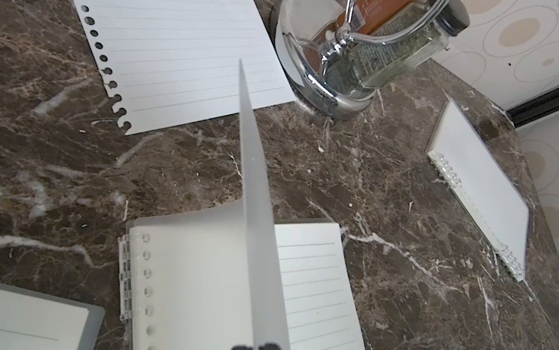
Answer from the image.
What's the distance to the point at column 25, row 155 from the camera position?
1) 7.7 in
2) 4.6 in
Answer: 1
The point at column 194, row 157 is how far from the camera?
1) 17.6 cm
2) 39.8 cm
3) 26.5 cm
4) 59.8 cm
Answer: 3
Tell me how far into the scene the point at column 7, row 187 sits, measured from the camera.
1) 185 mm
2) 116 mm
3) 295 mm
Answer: 1
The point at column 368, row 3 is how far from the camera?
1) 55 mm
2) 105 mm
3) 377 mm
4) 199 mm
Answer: 3
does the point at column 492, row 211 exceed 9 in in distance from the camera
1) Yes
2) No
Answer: 1
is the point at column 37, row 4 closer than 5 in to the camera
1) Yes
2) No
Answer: 2
